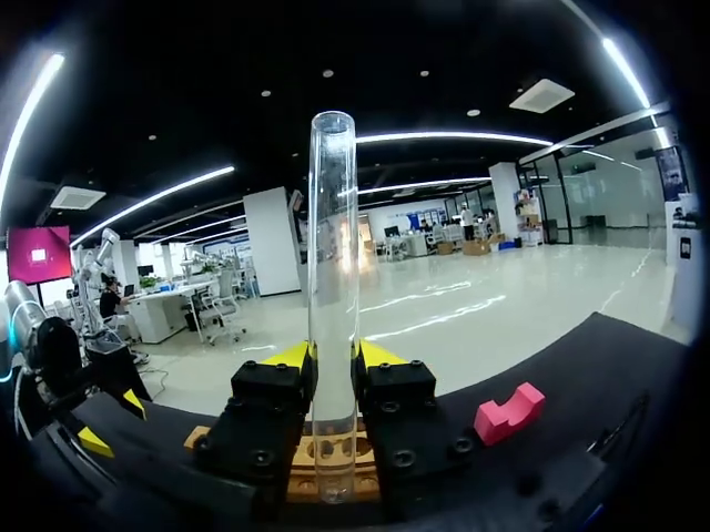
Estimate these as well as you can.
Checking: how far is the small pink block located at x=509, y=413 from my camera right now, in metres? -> 0.168 metres
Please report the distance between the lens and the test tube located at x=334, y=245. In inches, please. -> 4.1 inches
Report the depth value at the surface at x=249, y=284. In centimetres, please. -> 525.5 centimetres
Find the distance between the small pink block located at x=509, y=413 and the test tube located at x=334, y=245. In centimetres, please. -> 27.5 centimetres
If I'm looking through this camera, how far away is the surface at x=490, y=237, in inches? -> 208.2 inches
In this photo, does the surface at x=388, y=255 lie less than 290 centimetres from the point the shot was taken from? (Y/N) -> N
